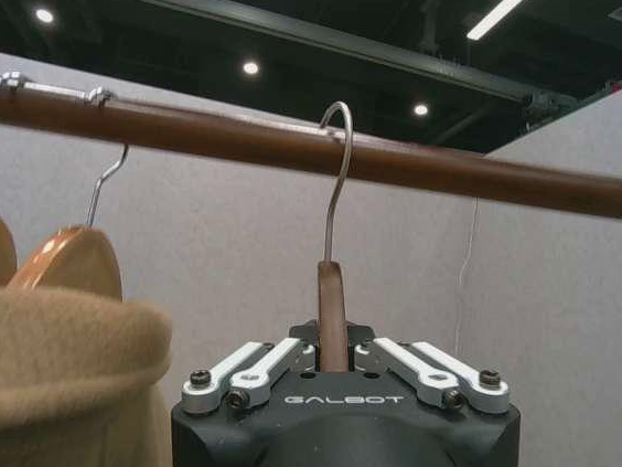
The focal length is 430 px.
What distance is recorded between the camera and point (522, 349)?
57.80 inches

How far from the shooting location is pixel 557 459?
1.265m

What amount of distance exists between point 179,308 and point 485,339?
45.13 inches

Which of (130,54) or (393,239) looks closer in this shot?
(393,239)

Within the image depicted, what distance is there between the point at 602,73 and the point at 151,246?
12.499 feet

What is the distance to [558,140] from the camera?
144.5cm

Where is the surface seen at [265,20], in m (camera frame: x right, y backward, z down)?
(-0.322, -3.025, -1.501)

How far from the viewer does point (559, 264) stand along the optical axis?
4.552ft

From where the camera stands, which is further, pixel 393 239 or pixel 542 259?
pixel 393 239

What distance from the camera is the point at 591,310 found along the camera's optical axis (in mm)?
1250

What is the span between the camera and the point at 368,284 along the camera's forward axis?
1717 mm

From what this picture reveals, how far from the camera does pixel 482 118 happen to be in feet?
12.818

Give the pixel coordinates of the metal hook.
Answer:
[342, 174]

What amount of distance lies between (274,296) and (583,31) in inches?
126.24

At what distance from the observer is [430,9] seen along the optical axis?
3.524m

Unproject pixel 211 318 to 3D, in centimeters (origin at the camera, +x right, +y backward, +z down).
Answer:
(-36.1, -155.7, 30.8)

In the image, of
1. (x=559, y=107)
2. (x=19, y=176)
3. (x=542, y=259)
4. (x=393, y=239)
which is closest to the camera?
(x=19, y=176)

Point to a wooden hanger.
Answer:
(334, 310)

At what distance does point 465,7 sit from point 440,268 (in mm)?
2598
